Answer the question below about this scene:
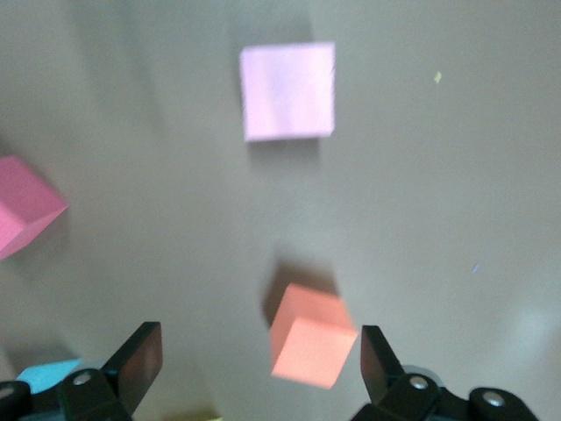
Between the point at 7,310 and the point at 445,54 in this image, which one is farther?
the point at 7,310

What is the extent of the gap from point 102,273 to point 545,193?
1.455 feet

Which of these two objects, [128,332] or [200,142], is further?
[128,332]

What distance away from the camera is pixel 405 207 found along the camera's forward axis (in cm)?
32.9

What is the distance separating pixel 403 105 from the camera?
30.1 centimetres

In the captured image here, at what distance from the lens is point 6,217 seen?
0.810 ft

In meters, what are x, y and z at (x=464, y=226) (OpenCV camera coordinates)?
(0.182, 0.013, 0.339)

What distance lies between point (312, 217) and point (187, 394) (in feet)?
0.799

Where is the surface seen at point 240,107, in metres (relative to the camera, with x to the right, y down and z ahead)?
(-0.037, -0.092, 0.292)

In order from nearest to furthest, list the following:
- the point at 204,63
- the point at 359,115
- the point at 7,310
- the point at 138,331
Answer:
1. the point at 138,331
2. the point at 204,63
3. the point at 359,115
4. the point at 7,310

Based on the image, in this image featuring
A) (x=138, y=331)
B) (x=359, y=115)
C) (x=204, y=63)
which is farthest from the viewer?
(x=359, y=115)

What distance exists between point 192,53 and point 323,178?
6.03 inches

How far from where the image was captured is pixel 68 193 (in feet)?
0.994

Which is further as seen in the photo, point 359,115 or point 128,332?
point 128,332

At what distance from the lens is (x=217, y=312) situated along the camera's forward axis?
349 mm

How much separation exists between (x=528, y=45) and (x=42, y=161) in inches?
17.12

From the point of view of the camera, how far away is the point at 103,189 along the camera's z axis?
30.4cm

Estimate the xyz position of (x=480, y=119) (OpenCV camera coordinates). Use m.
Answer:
(0.181, -0.087, 0.309)

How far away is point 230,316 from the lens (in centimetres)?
35.1

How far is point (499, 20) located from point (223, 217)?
0.294m

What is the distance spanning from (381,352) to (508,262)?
30.5 centimetres

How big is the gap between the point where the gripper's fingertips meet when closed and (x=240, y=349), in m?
0.219

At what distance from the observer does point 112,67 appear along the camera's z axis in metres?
0.276

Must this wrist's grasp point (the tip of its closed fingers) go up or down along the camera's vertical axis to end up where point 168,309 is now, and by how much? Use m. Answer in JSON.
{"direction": "down", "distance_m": 0.034}

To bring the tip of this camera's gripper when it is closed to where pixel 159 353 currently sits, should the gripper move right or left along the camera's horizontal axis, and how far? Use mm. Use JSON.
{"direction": "left", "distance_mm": 45}

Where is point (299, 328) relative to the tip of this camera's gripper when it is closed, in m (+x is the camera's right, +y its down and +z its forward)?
(0.024, 0.035, 0.124)

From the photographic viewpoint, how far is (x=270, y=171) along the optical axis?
0.310 m
